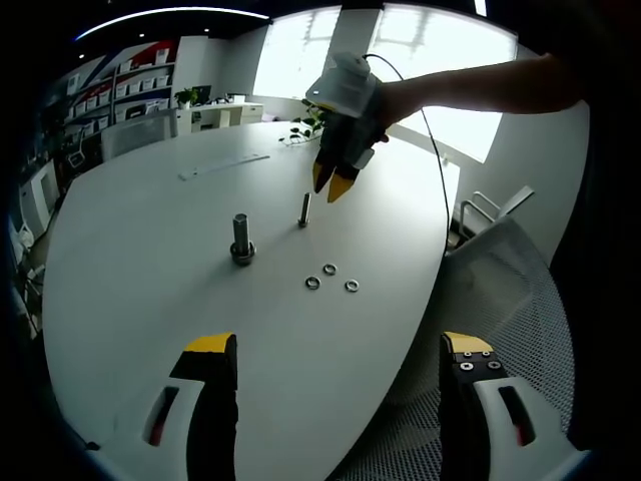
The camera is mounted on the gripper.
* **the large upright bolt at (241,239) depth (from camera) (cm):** 24.9
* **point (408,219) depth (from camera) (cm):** 47.2
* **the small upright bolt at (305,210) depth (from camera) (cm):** 34.8
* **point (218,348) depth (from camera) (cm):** 8.4
